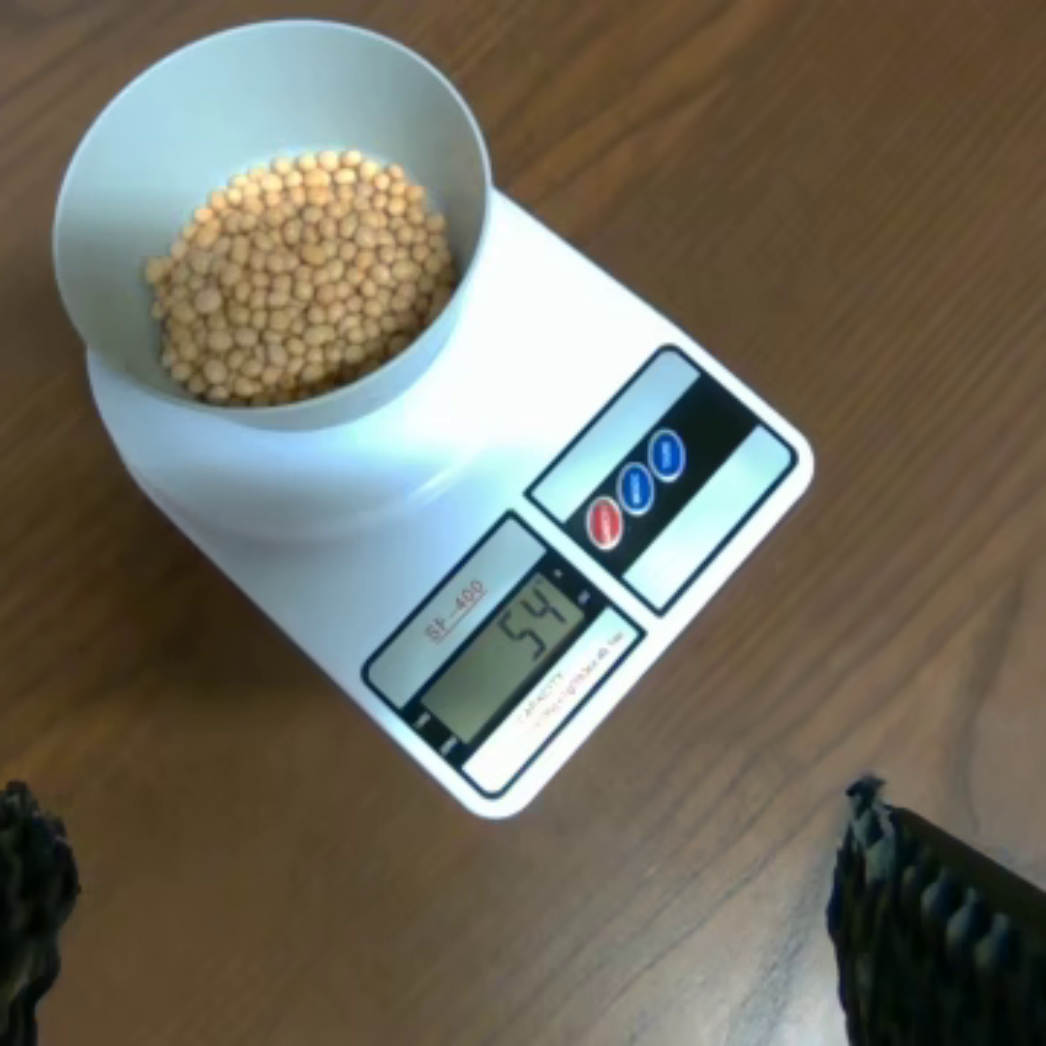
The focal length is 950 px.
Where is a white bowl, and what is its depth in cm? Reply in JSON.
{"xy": [271, 216], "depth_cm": 29.1}
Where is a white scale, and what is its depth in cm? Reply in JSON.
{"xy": [480, 538], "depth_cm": 28.6}
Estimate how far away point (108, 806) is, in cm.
29.7
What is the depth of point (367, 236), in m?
0.284
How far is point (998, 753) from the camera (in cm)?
27.6
